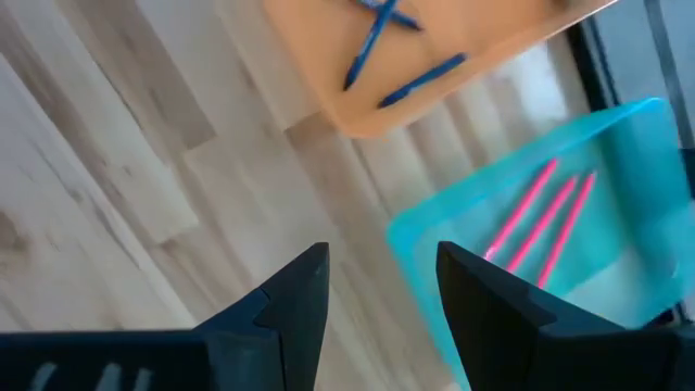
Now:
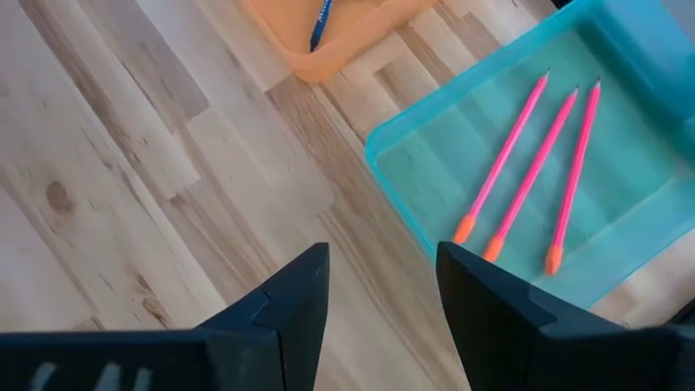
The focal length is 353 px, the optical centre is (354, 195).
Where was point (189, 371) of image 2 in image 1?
on the gripper
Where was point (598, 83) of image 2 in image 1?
[595, 172]
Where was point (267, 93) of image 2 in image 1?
[287, 133]
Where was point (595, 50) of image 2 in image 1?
[602, 140]
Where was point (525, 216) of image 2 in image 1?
hidden
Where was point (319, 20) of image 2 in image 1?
[360, 55]
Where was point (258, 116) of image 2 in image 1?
[274, 158]
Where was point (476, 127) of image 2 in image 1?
[488, 199]
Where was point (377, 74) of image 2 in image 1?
[407, 128]
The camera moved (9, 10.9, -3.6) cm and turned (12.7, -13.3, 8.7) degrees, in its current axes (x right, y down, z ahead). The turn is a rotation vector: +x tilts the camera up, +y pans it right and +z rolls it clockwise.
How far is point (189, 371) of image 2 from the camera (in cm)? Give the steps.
Match in image 1: it moves with the camera, so can't triangulate
Depth by eye: about 3.6 cm
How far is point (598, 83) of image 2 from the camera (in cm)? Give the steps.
Match in image 1: (595, 172)
Lens distortion: small
Corrected for the turn = (595, 172) rotated by (-12.7, 13.3, -8.7) degrees = (738, 203)
Parallax in x = 738 - 598 = 140 px
Pixels from centre = 738 - 354 = 384 px
Depth = (focal length * move right - pixels from centre * move ahead) / parallax = (353 * 9 - 384 * (-3.6)) / 140 = (3177 - (-1382.4)) / 140 = 4559.4 / 140 = 32.6 cm
